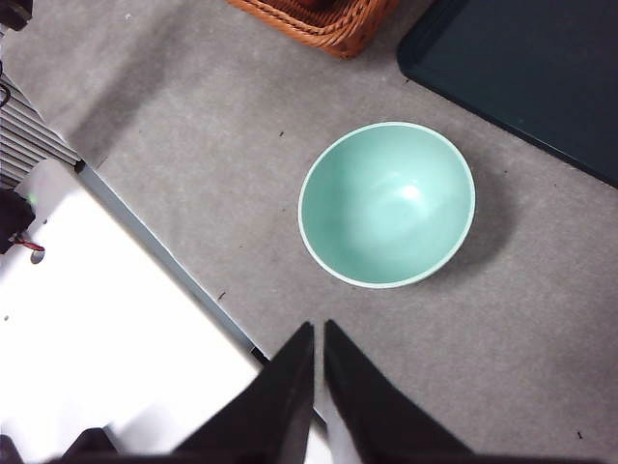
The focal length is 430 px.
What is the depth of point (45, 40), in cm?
58.4
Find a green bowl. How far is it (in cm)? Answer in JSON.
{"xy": [386, 203], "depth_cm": 34.5}
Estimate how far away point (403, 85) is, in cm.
38.1
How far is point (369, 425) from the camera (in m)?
0.072
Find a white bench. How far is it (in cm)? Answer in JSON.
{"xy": [97, 319], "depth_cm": 40.6}
